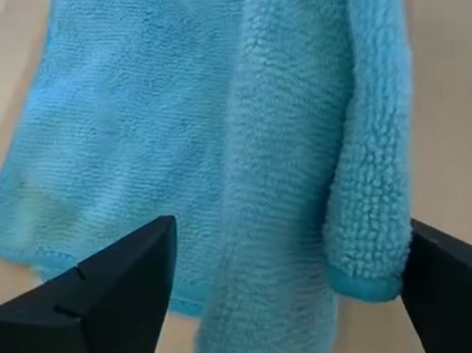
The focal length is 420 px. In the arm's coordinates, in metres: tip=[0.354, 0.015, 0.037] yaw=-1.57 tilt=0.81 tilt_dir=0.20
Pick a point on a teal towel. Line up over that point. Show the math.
Teal towel: at (176, 127)
Spot straight below the gripper: (282, 242)
Offset right in the image ≈ -0.047 m
Offset up in the image ≈ 0.062 m
Image right, in the arm's axes = (cos(yaw), sin(yaw)) = (cos(-1.57), sin(-1.57)) = (0.001, -1.000)
Image up, in the arm's axes = (-sin(yaw), cos(yaw)) = (1.000, 0.001)
Move = offset right · image right + offset up · image up = -0.047 · (0.001, -1.000) + 0.062 · (1.000, 0.001) = (0.062, 0.047) m
Goal = tip + move = (0.354, 0.015) + (0.062, 0.047) = (0.416, 0.062) m
Distance to move = √(0.062² + 0.047²) = 0.078 m
Lined up to begin with (within 0.02 m)? 0.078 ≥ 0.02, so no
